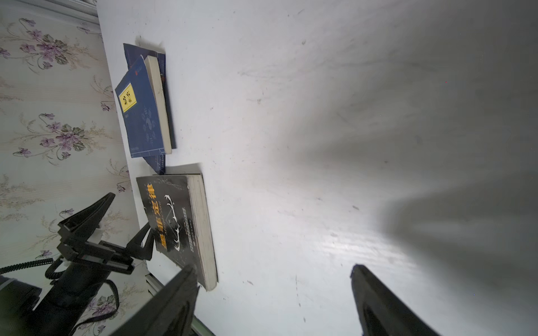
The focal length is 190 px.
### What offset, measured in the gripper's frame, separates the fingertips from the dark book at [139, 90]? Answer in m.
left by 0.21 m; up by 0.05 m; forward by 0.26 m

